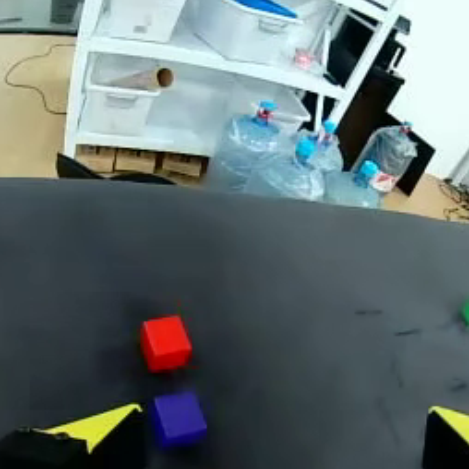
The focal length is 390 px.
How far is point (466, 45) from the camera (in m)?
2.025
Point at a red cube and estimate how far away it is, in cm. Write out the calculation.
Location: (165, 342)
Edges: (166, 316), (166, 372)
Size in pixels = 372 - 316 = 56 px
True size: about 4.3 cm
Depth = focal length * true size / size in pixels = 390 * 4.3 / 56 = 29.9 cm
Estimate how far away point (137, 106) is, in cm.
133.5
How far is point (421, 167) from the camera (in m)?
2.239
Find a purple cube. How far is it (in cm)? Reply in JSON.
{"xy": [176, 414], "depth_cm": 23.9}
